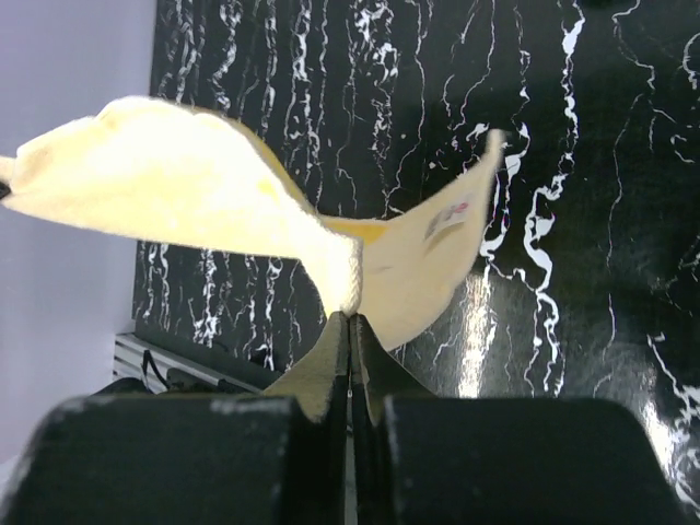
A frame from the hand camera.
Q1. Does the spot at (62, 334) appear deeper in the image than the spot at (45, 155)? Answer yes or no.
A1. Yes

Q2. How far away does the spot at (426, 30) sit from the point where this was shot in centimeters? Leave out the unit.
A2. 43.5

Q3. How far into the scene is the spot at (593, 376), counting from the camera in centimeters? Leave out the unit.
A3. 33.6

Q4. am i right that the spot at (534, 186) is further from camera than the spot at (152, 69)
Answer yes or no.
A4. No

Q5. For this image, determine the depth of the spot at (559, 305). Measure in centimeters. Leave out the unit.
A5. 35.2

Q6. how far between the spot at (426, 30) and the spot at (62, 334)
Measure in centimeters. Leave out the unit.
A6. 76.8

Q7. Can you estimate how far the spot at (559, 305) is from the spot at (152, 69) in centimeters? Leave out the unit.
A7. 79.1

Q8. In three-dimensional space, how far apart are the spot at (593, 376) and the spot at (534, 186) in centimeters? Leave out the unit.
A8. 16.3

